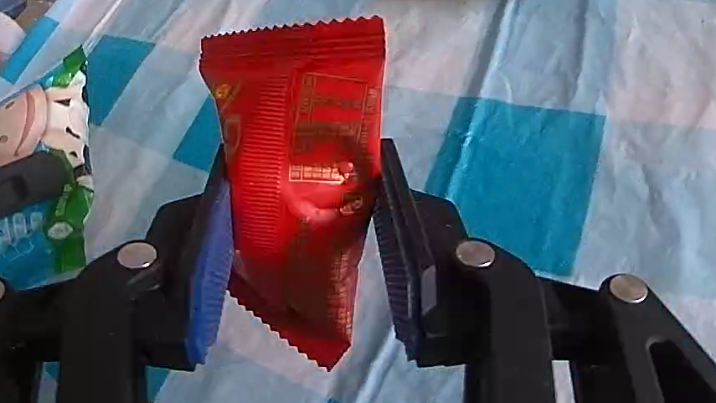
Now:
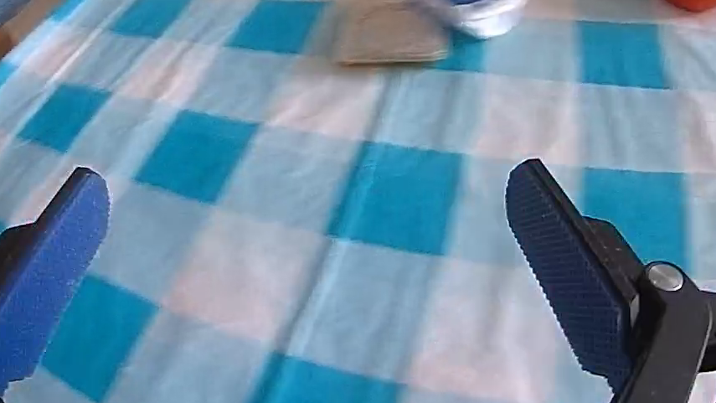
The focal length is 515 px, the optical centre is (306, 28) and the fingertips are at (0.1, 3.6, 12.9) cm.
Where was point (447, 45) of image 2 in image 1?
out of view
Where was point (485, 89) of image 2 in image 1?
[622, 16]
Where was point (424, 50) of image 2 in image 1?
out of view
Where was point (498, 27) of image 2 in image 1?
out of view
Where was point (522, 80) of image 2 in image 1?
[670, 2]
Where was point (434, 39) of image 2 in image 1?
out of view
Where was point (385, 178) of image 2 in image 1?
[493, 154]
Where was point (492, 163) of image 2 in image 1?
[638, 131]
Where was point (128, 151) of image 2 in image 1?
[166, 120]
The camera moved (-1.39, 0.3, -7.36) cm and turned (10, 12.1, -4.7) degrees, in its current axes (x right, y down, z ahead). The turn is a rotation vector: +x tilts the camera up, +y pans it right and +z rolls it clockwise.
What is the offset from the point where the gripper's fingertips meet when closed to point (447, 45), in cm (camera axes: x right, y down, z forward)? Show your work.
In image 1: out of view, so can't triangulate
Depth ≈ 28.3 cm
Right of the camera ≈ 8.0 cm
Down from the camera ≈ 1.0 cm
Offset = (right, down, depth) - fingertips = (8.0, 1.0, 28.3) - (0.1, 3.6, 12.9) = (7.9, -2.6, 15.4) cm
Between the fingers? no
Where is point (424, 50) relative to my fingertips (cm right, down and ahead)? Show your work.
In image 1: out of view, so can't triangulate
Depth ≈ 28.3 cm
Right of the camera = (x - centre x) * depth / focal length = (424 - 306) * 28.3 / 515 = 6.5 cm
Down from the camera = (y - centre y) * depth / focal length = (50 - 28) * 28.3 / 515 = 1.2 cm
Offset = (right, down, depth) - fingertips = (6.5, 1.2, 28.3) - (0.1, 3.6, 12.9) = (6.4, -2.4, 15.4) cm
Between the fingers? no
